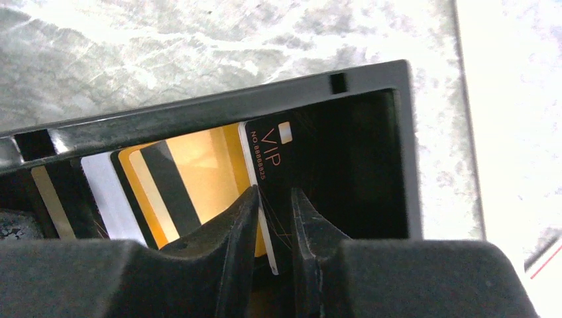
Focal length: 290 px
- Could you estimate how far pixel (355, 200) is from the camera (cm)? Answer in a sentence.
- The distance between the lens and pixel (355, 200) is 16.1 cm.
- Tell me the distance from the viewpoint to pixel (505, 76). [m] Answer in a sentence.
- The distance from the camera to pixel (505, 76) is 0.257 m.
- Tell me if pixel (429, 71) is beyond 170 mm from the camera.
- Yes
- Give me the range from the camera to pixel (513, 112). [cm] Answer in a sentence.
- From where the picture was taken, pixel (513, 112) is about 27.0 cm away.
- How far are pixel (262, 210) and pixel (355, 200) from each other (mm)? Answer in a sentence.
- Measured in 3D, the distance from pixel (262, 210) to pixel (355, 200) is 53 mm.
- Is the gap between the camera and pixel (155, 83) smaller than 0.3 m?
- Yes
